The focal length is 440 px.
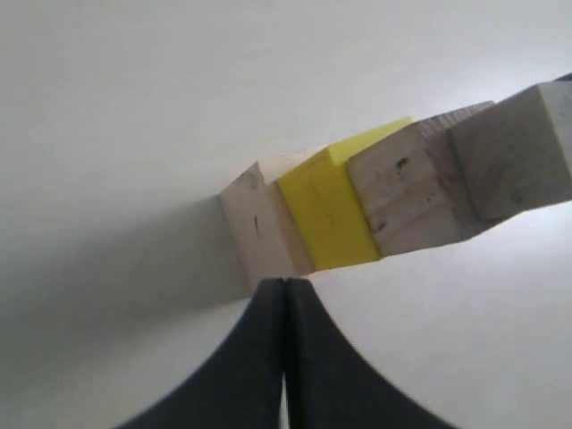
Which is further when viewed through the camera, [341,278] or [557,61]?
[557,61]

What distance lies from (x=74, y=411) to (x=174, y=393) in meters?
0.238

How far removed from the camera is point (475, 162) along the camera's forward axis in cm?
16.5

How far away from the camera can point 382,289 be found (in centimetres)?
37.1

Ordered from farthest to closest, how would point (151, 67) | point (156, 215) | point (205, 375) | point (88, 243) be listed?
point (151, 67), point (156, 215), point (88, 243), point (205, 375)

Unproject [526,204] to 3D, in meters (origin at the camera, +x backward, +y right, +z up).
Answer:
(-0.151, 0.083, -0.003)

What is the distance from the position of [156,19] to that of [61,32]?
0.232 ft

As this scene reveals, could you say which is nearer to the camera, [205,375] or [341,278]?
[205,375]

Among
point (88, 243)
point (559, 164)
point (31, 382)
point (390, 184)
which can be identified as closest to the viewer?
point (559, 164)

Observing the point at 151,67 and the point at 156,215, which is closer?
the point at 156,215

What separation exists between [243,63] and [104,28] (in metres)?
0.108

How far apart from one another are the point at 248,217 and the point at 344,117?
16.2cm

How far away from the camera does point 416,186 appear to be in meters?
0.175

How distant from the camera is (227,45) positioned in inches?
14.52

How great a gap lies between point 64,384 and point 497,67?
1.731 feet

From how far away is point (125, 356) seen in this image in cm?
27.6

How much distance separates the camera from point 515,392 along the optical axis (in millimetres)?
403

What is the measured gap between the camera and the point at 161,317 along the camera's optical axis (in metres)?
0.290

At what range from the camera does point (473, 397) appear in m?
0.382

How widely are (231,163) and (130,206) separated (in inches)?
3.23

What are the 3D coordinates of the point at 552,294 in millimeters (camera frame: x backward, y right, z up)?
(-459, 277, -103)

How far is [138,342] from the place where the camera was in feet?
0.920

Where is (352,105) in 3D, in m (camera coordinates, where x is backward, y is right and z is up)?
(-0.411, 0.064, 0.083)
